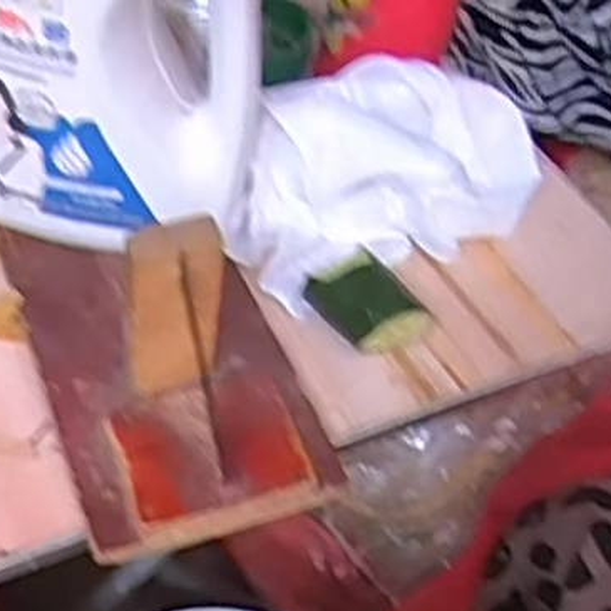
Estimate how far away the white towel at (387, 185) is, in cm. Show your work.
Edge pixels: (232, 256), (532, 142)
Real span ≈ 17.9 cm
Apparent span = sqrt((532 - 232)^2 + (256 - 142)^2) = 321 px
Focal length ≈ 1010 px
Depth = focal length * real span / apparent span = 1010 * 17.9 / 321 = 56.3 cm
